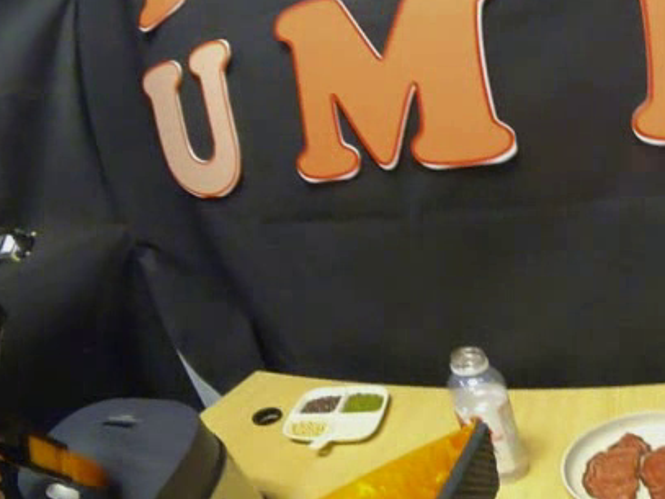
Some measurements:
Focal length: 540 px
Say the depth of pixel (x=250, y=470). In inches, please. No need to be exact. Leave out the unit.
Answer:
30
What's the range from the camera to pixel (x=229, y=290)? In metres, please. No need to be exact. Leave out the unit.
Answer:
1.06
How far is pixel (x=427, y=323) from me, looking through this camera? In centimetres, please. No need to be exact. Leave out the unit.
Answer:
84
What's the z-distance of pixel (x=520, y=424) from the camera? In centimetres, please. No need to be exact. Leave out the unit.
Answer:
67
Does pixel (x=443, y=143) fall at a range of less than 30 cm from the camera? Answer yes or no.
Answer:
No.
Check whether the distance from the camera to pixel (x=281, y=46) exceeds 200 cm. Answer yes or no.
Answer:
No.
